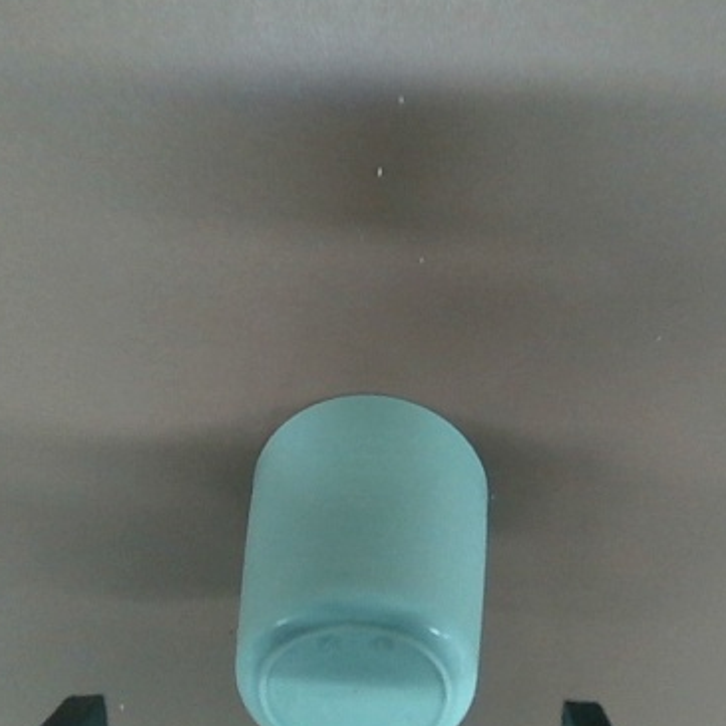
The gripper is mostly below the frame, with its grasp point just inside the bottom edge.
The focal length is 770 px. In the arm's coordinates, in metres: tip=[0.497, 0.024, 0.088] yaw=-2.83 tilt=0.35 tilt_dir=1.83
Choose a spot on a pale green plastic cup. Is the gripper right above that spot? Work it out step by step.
Pale green plastic cup: at (363, 575)
Spot straight below the gripper: (346, 671)
Offset right in the picture ~ 0.004 m
Offset up in the picture ~ 0.021 m
Picture right, in the arm's axes = (cos(yaw), sin(yaw)) = (cos(-2.83), sin(-2.83)) = (-0.952, -0.307)
Picture up, in the arm's axes = (-sin(yaw), cos(yaw)) = (0.307, -0.952)
Move = offset right * picture right + offset up * picture up = 0.004 * (-0.952, -0.307) + 0.021 * (0.307, -0.952) = (0.003, -0.021) m
New position = tip + move = (0.497, 0.024) + (0.003, -0.021) = (0.500, 0.003) m
Length of the move = sqrt(0.003**2 + (-0.021)**2) = 0.021 m
Lined up (within 0.02 m)? 0.021 >= 0.02, so no
